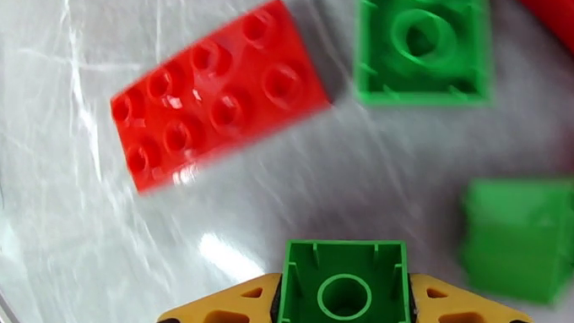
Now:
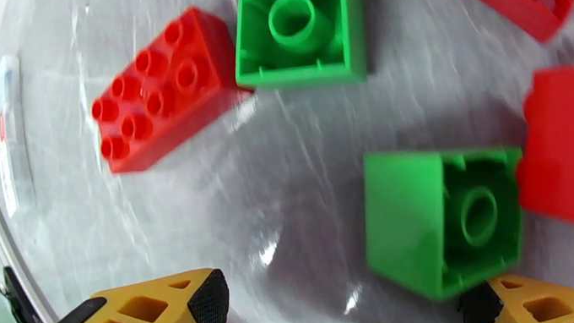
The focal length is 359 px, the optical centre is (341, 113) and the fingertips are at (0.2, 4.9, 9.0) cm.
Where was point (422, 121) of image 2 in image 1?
[508, 150]
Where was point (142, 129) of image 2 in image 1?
[199, 140]
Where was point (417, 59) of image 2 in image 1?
[505, 90]
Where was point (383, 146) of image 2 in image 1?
[473, 171]
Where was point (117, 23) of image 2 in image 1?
[132, 0]
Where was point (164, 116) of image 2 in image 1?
[239, 127]
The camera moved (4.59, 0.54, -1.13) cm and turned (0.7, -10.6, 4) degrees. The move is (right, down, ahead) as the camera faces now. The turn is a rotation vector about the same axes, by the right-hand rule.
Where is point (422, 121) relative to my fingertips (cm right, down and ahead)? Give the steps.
Same point in image 1: (508, 150)
Lens distortion: too large to triangulate
Depth by eye ≈ 10.0 cm
Right of the camera = (x - centre x) · depth / focal length = (422 - 341) · 10.0 / 359 = 2.3 cm
Down from the camera = (y - centre y) · depth / focal length = (121 - 113) · 10.0 / 359 = 0.2 cm
From the fingertips = (right, down, depth) - fingertips = (2.3, 0.2, 10.0) - (0.2, 4.9, 9.0) = (2.1, -4.7, 1.0) cm
Would closing now pinch that exact spot? no
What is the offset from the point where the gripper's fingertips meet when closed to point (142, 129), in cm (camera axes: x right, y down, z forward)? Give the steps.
Same point in image 1: (199, 140)
Lens distortion: too large to triangulate
Depth by eye ≈ 10.6 cm
Right of the camera ≈ -6.7 cm
Down from the camera ≈ 0.5 cm
From the fingertips = (right, down, depth) - fingertips = (-6.7, 0.5, 10.6) - (0.2, 4.9, 9.0) = (-6.9, -4.4, 1.6) cm
Would closing now pinch that exact spot? no
